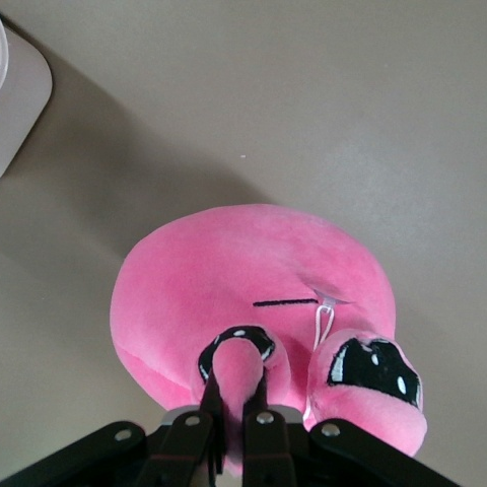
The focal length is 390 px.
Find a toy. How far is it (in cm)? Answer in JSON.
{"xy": [247, 291], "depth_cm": 19.8}
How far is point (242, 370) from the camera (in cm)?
14.4
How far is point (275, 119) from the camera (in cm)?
48.5
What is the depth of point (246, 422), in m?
0.117
